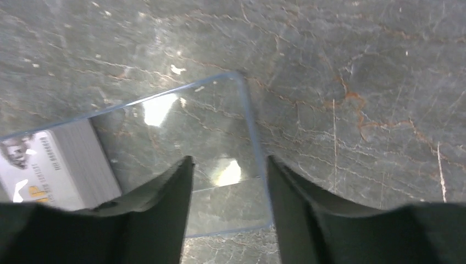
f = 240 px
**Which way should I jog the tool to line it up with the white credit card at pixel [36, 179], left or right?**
Left

